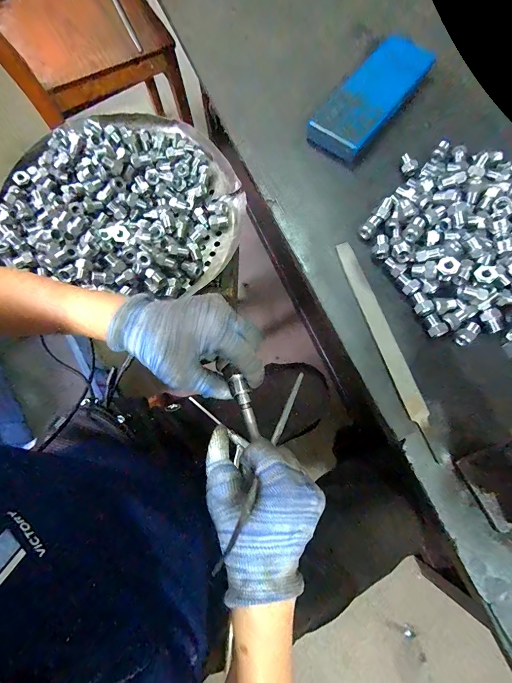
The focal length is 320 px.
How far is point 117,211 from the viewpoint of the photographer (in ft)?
1.671

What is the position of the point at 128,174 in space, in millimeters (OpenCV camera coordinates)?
(-206, -270, 515)

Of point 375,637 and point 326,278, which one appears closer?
point 326,278

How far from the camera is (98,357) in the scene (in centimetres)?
50.8

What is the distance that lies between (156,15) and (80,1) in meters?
0.299

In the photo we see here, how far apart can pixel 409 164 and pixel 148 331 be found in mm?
464

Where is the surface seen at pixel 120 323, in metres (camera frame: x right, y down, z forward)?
(-0.107, -0.014, 0.253)

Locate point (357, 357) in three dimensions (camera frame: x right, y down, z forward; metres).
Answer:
(0.133, 0.021, 0.418)

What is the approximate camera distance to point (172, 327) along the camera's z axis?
245 mm

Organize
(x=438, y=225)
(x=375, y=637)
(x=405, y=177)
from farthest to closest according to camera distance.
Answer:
(x=375, y=637) > (x=405, y=177) > (x=438, y=225)

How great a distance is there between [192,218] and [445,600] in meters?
1.085

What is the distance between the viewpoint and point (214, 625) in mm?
290

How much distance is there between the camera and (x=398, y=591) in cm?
82.5

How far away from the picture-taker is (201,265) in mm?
499

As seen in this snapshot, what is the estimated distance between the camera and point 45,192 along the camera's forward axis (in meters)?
0.501

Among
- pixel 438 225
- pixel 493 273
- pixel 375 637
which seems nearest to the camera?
pixel 493 273

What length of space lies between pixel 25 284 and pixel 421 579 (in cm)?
107.0

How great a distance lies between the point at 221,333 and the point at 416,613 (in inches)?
39.56

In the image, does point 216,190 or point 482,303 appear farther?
point 216,190

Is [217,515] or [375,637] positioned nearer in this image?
[217,515]

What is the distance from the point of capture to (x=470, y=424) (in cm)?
37.8

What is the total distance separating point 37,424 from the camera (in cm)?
47.9

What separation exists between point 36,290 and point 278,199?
352 millimetres
